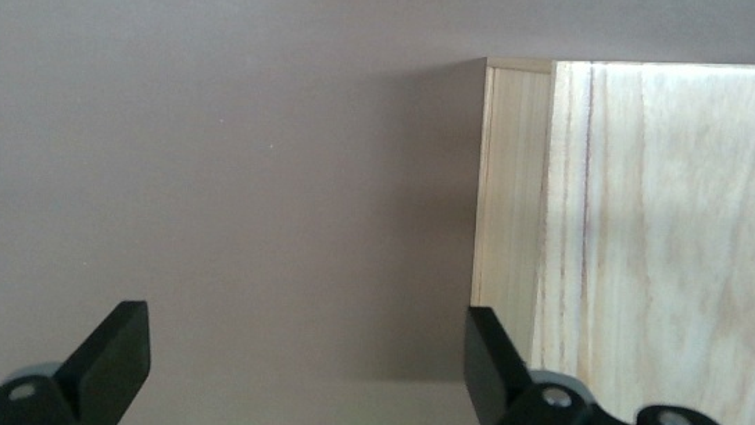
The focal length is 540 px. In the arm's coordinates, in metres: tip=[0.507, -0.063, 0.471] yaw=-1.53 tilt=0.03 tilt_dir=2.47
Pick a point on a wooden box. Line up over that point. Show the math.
Wooden box: pixel (643, 227)
Going straight down, the gripper lands at: (340, 142)
Offset right in the picture ≈ 0.249 m
Offset up in the picture ≈ -0.047 m
Picture right, in the arm's axes = (cos(yaw), sin(yaw)) = (cos(-1.53), sin(-1.53)) = (0.041, -0.999)
Picture up, in the arm's axes = (-sin(yaw), cos(yaw)) = (0.999, 0.041)
Move = offset right × picture right + offset up × picture up = 0.249 × (0.041, -0.999) + (-0.047) × (0.999, 0.041) = (-0.037, -0.251) m
New position = tip + move = (0.507, -0.063) + (-0.037, -0.251) = (0.470, -0.314) m
Length of the move = √((-0.037)² + (-0.251)²) = 0.254 m
Lined up already (within 0.02 m)? 0.254 ≥ 0.02, so no
